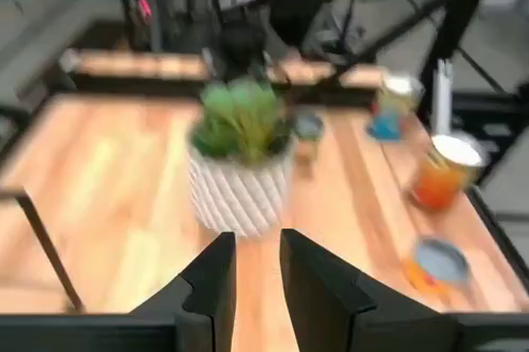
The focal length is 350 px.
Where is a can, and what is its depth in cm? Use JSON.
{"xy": [453, 161], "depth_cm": 43.7}
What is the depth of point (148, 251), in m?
0.442
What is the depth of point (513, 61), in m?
2.810
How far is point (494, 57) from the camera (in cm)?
285.1
